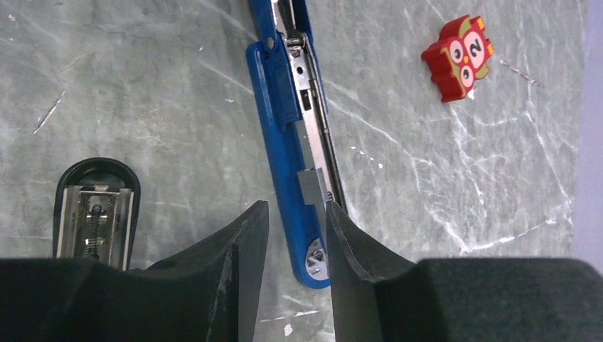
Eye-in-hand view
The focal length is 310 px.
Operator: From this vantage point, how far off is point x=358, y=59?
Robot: roughly 21.7 cm
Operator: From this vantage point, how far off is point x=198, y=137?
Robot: roughly 16.1 cm
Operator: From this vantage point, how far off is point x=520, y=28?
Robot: roughly 34.0 cm
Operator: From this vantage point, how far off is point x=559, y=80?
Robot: roughly 39.5 cm
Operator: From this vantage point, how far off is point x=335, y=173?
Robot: roughly 17.1 cm
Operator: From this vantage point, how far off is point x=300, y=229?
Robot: roughly 18.3 cm
